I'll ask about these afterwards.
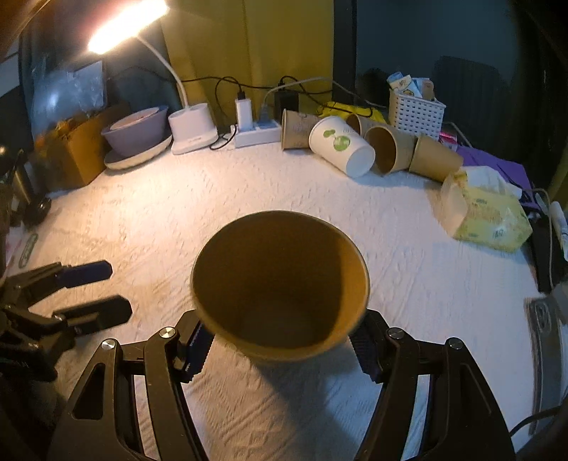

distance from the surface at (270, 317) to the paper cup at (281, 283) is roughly 2.7 cm
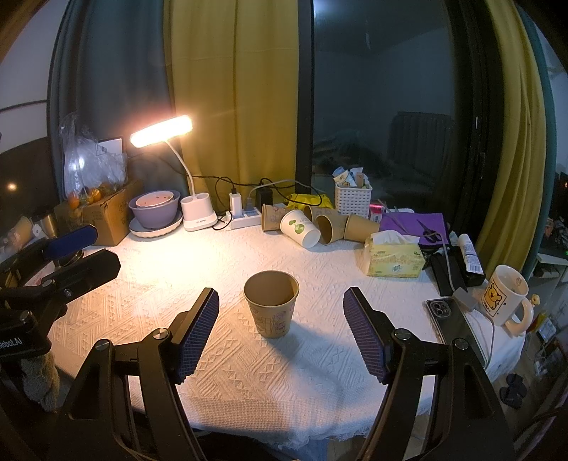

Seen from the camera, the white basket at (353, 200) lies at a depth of 56.1 cm.
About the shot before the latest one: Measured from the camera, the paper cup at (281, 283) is 13.6 cm away.
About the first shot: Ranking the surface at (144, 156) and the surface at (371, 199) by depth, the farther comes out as the surface at (144, 156).
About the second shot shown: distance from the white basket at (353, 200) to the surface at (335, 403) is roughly 48.4 cm
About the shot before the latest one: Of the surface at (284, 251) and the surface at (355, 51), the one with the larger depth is the surface at (355, 51).
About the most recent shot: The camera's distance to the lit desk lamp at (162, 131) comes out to 38.8 cm.
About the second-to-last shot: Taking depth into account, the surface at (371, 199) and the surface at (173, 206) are 24.8 cm apart.
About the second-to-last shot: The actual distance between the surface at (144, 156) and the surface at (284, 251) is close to 38.7 cm.
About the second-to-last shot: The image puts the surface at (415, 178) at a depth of 27.9 cm.
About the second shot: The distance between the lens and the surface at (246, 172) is 60.5 cm.
